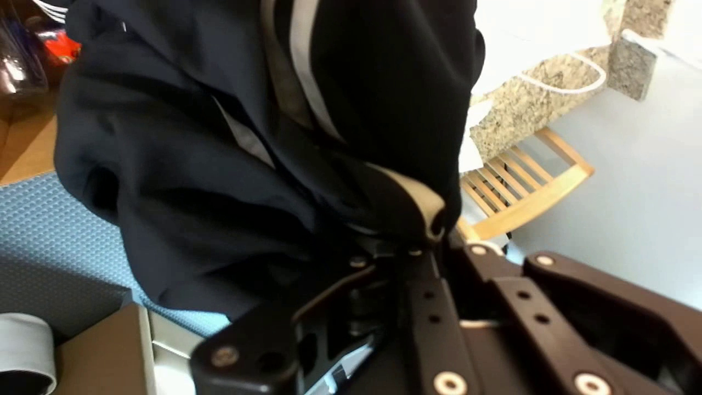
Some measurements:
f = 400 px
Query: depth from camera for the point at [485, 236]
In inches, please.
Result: 48.0
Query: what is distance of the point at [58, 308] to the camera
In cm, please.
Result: 197.2
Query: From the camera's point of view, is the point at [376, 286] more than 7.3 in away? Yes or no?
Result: no
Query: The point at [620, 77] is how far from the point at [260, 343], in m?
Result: 1.254
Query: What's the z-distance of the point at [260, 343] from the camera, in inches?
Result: 3.5
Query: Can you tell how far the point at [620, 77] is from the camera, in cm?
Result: 105.4
